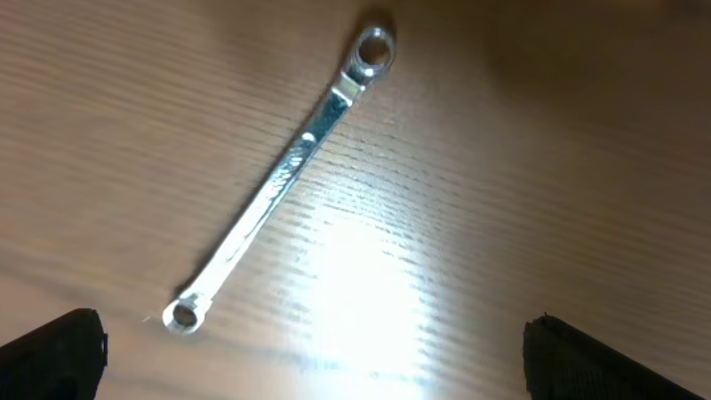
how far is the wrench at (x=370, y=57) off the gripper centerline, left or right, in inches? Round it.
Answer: About 1 in to the right, I think.
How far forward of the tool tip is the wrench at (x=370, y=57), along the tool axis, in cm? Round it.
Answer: 11 cm.
